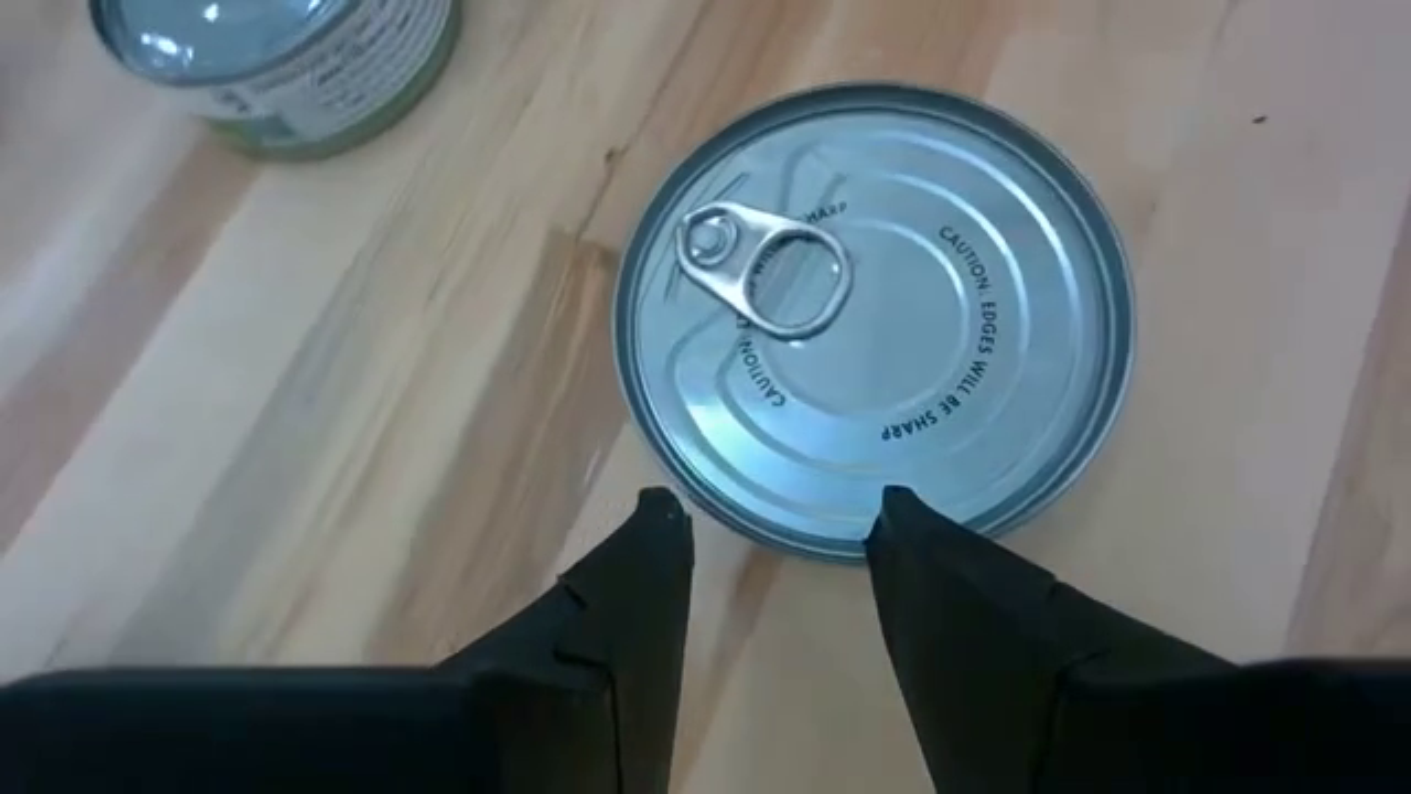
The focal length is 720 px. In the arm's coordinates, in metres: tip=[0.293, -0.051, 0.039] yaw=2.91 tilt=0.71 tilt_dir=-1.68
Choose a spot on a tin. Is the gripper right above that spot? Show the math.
Tin: pixel (874, 305)
Where the gripper would land: (779, 539)
Offset right in the image ≈ 0.018 m
Offset up in the image ≈ 0.039 m
Image right, in the arm's axes = (cos(yaw), sin(yaw)) = (cos(2.91), sin(2.91)) = (-0.973, 0.230)
Image up, in the arm's axes = (-sin(yaw), cos(yaw)) = (-0.230, -0.973)
Move = offset right × image right + offset up × image up = 0.018 × (-0.973, 0.230) + 0.039 × (-0.230, -0.973) = (-0.026, -0.034) m
New position = tip + move = (0.293, -0.051) + (-0.026, -0.034) = (0.267, -0.085) m
Distance to move = √((-0.026)² + (-0.034)²) = 0.043 m
Lined up (within 0.02 m)? 0.043 ≥ 0.02, so no
